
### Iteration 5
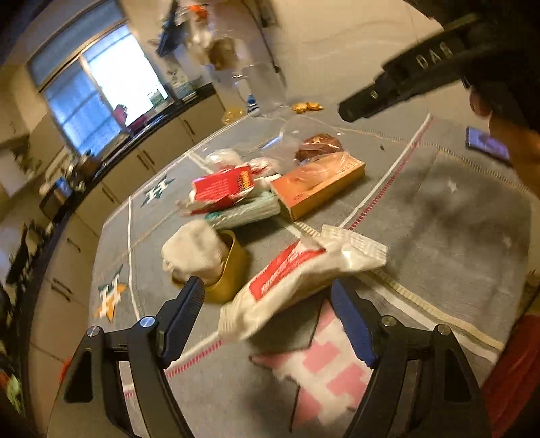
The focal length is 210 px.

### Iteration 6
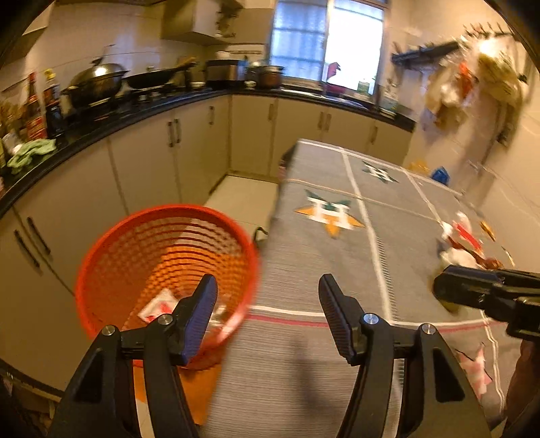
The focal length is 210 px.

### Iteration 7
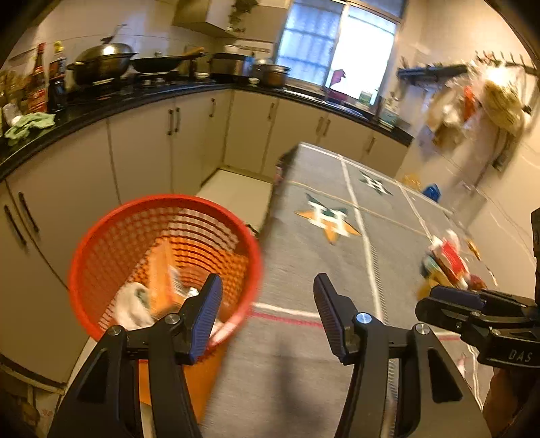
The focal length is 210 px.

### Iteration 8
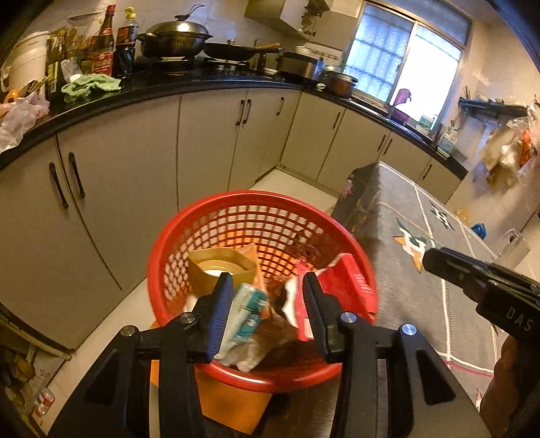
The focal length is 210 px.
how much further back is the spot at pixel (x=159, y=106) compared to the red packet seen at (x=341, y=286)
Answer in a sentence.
It's 27.8 cm deeper.
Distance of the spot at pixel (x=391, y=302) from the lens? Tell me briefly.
Maybe 17.4 cm.
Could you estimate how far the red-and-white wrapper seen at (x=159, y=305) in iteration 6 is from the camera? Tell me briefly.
26.0 cm from the camera.
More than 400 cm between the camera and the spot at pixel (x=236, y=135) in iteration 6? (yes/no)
no
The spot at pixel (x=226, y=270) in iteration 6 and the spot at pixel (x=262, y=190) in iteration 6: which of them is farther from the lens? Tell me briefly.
Looks like the spot at pixel (x=262, y=190) in iteration 6.
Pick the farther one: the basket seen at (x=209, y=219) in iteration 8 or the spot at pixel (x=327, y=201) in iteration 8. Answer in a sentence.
The spot at pixel (x=327, y=201) in iteration 8 is the more distant one.
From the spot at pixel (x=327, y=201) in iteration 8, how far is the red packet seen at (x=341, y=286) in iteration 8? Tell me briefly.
Looks like 152.4 cm.
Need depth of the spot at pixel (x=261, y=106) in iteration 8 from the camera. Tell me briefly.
Close to 97.6 cm.
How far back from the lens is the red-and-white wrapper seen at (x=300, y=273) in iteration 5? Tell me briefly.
Looks like 11.3 cm.
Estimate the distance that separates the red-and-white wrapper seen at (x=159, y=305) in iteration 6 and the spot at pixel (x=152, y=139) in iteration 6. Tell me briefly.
Around 73.9 cm.
